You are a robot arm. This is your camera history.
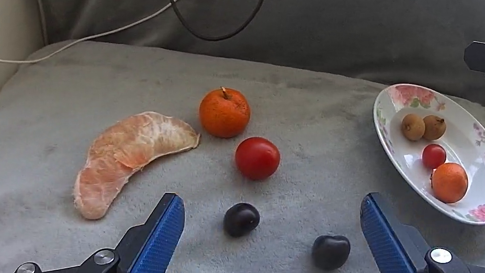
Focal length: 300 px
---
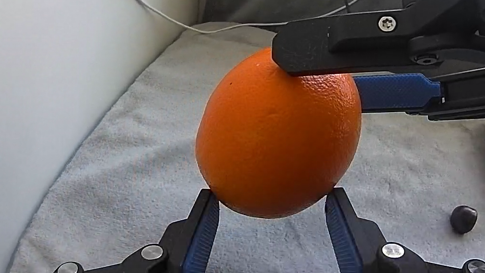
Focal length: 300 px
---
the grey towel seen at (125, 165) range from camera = 187 millimeters.
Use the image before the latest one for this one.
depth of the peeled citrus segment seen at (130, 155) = 184 millimeters.
